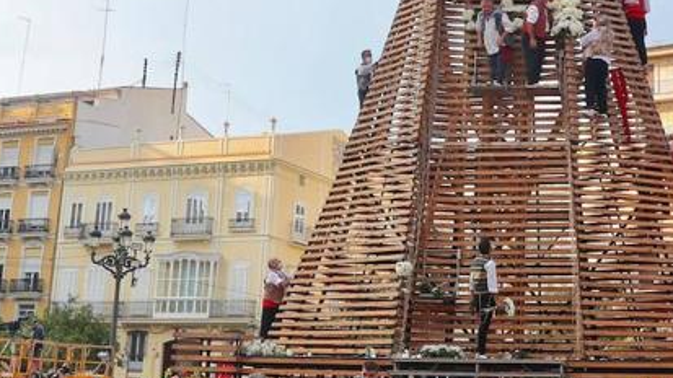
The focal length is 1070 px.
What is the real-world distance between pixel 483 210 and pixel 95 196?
36462 mm

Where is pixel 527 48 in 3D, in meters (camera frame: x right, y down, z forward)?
(2.57, -1.90, 14.11)

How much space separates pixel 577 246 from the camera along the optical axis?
12.7 meters

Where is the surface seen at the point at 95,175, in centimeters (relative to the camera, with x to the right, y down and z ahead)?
(-1037, -66, 4795)

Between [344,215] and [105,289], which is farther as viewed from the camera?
[105,289]

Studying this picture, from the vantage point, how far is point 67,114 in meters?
49.6

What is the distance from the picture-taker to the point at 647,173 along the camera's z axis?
44.0 ft

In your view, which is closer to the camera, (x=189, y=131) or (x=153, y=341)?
(x=153, y=341)

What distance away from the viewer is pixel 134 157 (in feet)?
156

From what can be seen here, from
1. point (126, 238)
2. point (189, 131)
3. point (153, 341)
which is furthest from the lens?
point (189, 131)

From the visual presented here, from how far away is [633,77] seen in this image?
1418 centimetres

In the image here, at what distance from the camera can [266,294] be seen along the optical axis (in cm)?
1455

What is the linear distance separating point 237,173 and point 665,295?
3347 centimetres

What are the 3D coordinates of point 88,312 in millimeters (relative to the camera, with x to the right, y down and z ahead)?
(-9759, 4850, 44411)

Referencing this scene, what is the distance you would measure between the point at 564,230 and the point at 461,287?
1452 mm

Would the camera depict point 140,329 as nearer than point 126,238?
No

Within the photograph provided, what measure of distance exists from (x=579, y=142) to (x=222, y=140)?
1310 inches

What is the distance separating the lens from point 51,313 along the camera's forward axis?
44.4 metres

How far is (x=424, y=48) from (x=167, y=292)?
32.1 m

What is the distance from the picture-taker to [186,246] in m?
45.5

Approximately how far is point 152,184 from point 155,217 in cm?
148

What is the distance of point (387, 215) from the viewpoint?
44.9 feet

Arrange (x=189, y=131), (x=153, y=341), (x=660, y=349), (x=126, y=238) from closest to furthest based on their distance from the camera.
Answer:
(x=660, y=349) → (x=126, y=238) → (x=153, y=341) → (x=189, y=131)
